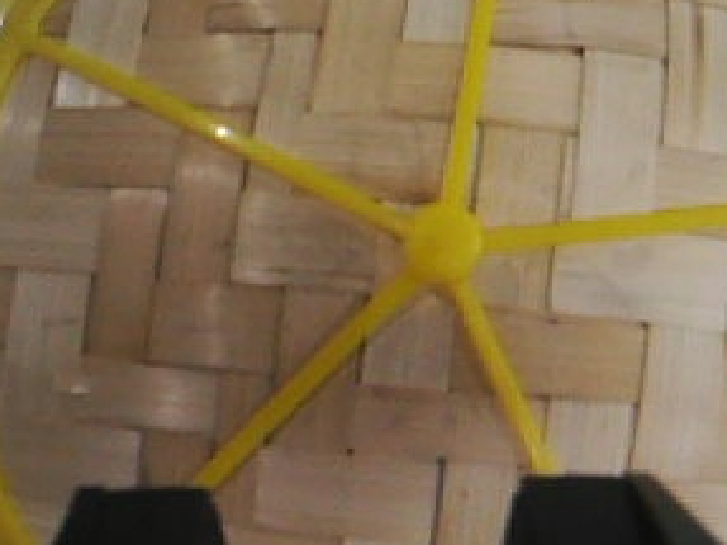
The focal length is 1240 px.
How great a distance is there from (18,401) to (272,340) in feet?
0.174

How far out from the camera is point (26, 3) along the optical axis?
0.841 feet

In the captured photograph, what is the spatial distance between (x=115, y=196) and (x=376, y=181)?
5.2 centimetres

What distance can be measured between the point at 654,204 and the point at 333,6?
7.3 cm

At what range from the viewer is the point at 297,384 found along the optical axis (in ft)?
0.763

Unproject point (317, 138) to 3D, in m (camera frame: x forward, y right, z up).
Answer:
(0.237, -0.009, 0.026)

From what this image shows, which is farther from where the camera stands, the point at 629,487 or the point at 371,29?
the point at 371,29

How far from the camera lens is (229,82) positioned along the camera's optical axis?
24.3 centimetres

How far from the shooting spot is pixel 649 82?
0.791ft

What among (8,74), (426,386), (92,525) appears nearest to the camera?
(92,525)

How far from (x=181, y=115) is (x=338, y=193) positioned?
1.41 inches

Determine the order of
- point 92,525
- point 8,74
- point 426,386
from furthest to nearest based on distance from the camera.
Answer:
point 8,74 > point 426,386 > point 92,525

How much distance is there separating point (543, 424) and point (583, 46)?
7.3 centimetres

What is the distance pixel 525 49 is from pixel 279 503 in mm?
98

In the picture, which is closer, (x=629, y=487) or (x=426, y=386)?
(x=629, y=487)

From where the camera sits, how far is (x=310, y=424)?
232mm

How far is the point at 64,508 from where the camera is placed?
0.242 m

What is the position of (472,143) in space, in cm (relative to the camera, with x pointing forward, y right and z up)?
(23.4, 2.0, 2.4)

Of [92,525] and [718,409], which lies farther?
[718,409]

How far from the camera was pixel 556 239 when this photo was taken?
23.2cm

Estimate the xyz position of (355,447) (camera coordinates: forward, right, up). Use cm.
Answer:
(23.2, -0.1, -3.2)

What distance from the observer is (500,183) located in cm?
23.3

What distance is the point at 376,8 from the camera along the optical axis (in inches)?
9.58
